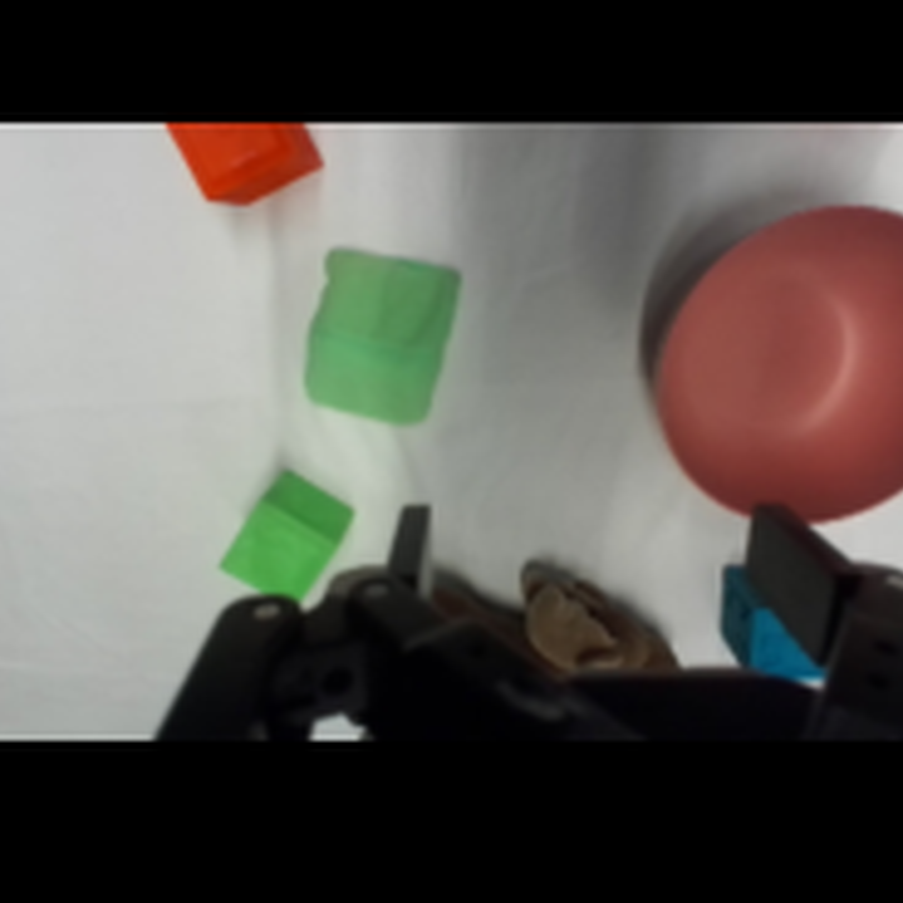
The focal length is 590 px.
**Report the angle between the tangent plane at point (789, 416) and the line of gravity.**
82°.

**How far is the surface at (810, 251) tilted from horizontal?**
55°.

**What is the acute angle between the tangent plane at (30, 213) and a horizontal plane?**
0°.

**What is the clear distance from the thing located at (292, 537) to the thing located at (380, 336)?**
2.2 in.

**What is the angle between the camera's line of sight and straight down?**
18°.

